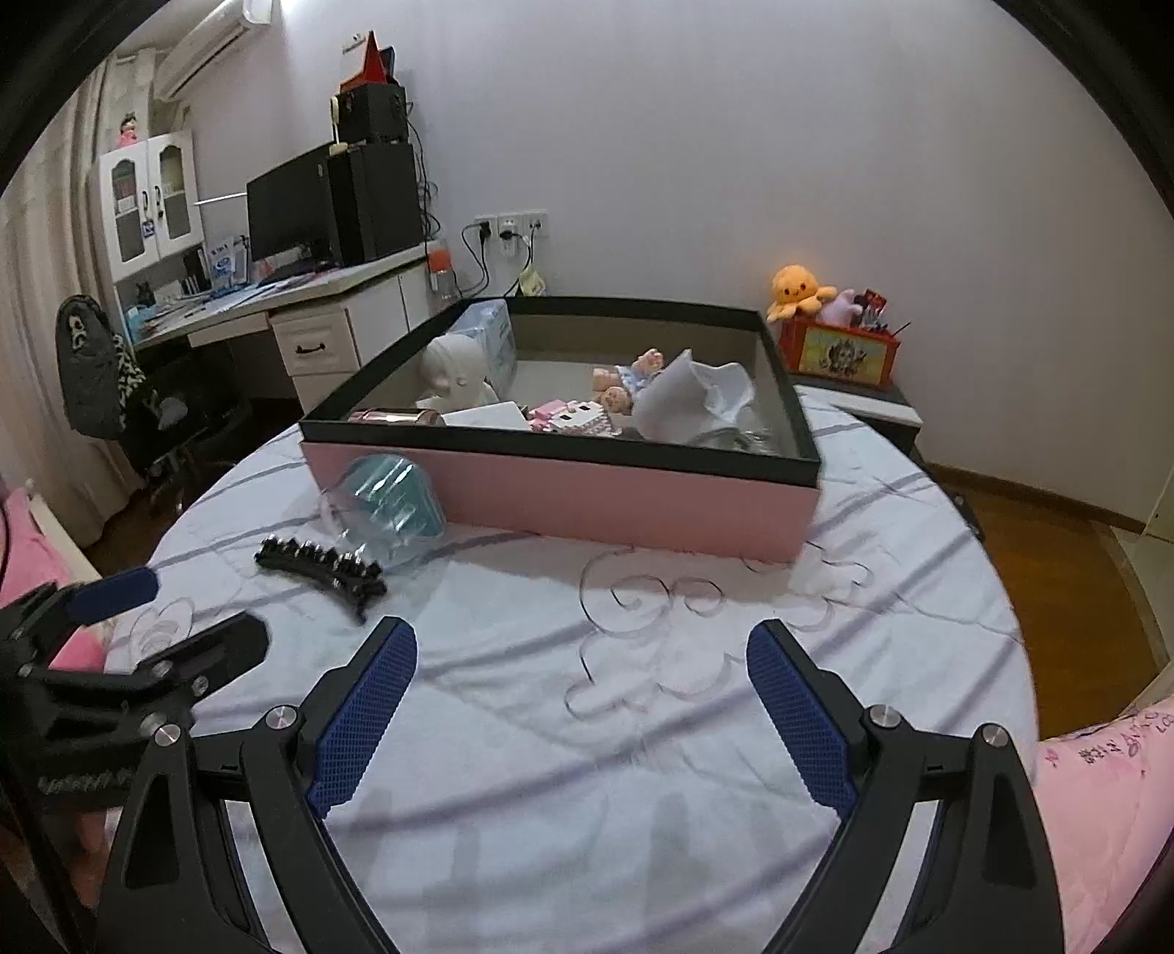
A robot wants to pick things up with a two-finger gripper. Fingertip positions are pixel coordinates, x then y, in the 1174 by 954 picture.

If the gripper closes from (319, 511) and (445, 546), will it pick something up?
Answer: Yes

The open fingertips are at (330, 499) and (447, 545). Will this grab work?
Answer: Yes

